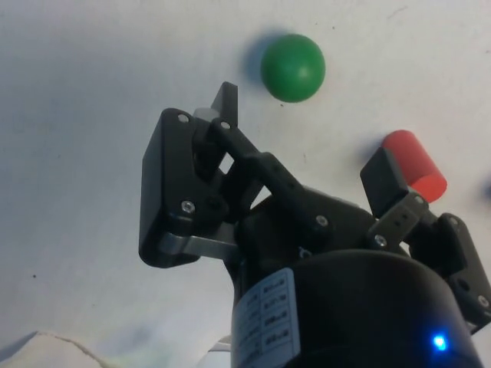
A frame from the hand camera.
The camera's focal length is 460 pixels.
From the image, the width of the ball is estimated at 4.2 cm.
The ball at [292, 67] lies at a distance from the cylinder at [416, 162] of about 12.6 cm.
